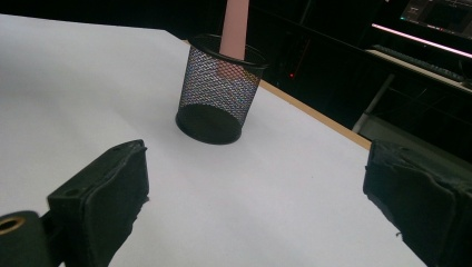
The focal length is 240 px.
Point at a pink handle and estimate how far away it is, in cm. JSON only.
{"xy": [235, 28], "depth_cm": 23.2}
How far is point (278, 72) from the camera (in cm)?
176.2
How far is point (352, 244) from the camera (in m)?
0.206
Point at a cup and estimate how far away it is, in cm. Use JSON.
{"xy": [217, 95], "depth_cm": 24.3}
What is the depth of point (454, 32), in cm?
117.5
